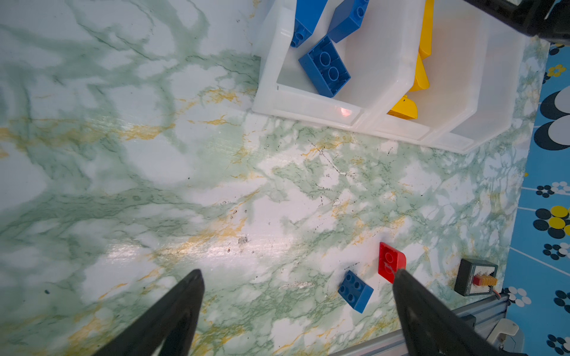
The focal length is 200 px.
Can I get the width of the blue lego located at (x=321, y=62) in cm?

Somewhere near 4 cm.

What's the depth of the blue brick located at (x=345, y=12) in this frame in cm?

20 cm from the camera.

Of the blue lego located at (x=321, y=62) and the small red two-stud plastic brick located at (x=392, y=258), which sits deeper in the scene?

That would be the small red two-stud plastic brick.

